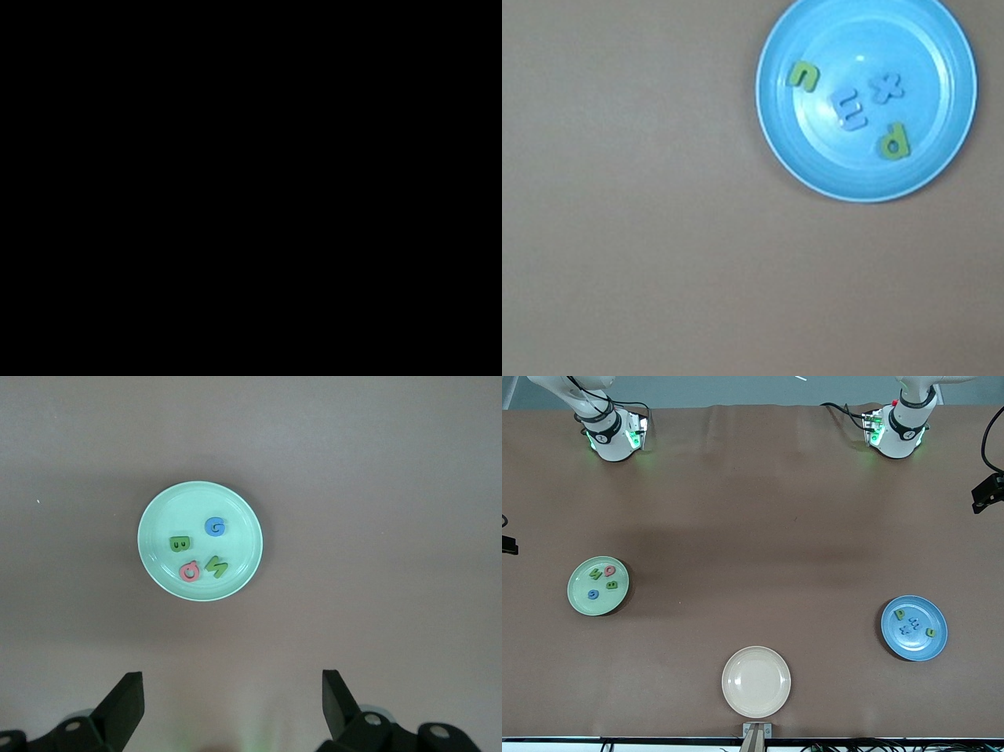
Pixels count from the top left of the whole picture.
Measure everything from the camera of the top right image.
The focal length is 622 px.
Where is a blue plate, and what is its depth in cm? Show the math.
Position in the image: (941, 40)
Endpoints: (755, 88), (975, 88)
Apparent size = 975 - 755 = 220 px
Real size ≈ 20.0 cm
Depth = focal length · real size / apparent size = 622 · 20.0 / 220 = 56.5 cm
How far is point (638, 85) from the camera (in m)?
0.59
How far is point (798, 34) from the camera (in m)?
0.56
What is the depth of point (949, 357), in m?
0.62
